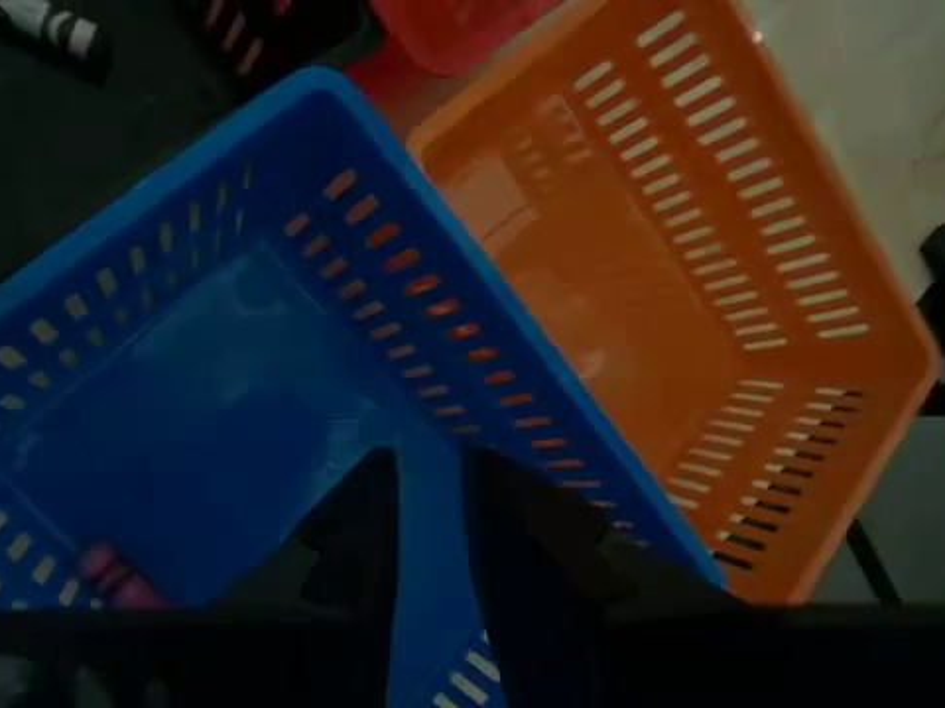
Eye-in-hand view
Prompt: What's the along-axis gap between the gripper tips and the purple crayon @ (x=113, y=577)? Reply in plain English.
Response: Moving straight along its axis, the tool tip reaches the level of the purple crayon @ (x=113, y=577) after 2.4 cm.

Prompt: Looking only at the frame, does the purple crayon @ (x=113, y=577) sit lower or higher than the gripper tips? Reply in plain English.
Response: In the frame, the purple crayon @ (x=113, y=577) appears lower than the gripper tips.

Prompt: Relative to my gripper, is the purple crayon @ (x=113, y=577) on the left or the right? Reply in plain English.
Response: To center on the purple crayon @ (x=113, y=577), the arm must translate left.

